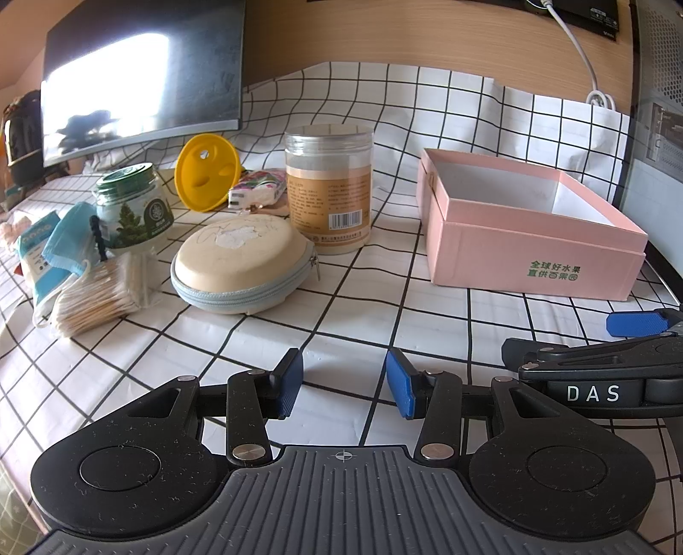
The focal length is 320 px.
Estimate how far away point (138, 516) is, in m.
0.035
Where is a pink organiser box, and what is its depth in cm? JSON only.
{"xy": [503, 224], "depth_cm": 19.3}
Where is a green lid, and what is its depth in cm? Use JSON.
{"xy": [124, 182], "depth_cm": 23.2}
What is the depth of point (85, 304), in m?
0.176
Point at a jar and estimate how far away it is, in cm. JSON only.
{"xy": [328, 156], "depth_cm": 22.3}
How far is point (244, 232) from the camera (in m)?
0.214
